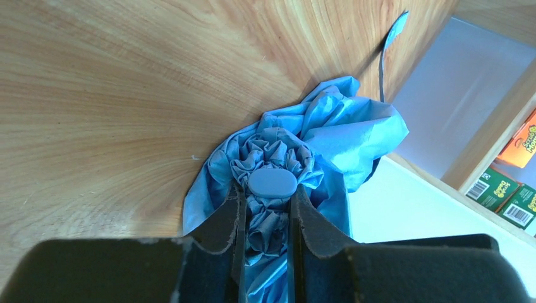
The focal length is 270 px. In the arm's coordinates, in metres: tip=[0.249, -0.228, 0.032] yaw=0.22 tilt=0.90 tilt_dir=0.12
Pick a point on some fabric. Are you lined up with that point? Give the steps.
Fabric: at (322, 138)
Where the gripper would land if it went straight down: (231, 157)
Gap right in the image ≈ 0.049 m
Gap up in the image ≈ -0.004 m
Image right, in the arm's axes = (cos(yaw), sin(yaw)) = (cos(0.22), sin(0.22)) = (0.976, 0.218)
Image up, in the arm's axes = (-sin(yaw), cos(yaw)) = (-0.218, 0.976)
Move = gap right × image right + gap up × image up = 0.049 × (0.976, 0.218) + (-0.004) × (-0.218, 0.976) = (0.049, 0.007) m
New position = tip + move = (0.249, -0.228) + (0.049, 0.007) = (0.298, -0.221) m
Length of the move = √(0.049² + 0.007²) = 0.049 m
Lined up (within 0.02 m)? 0.049 ≥ 0.02, so no
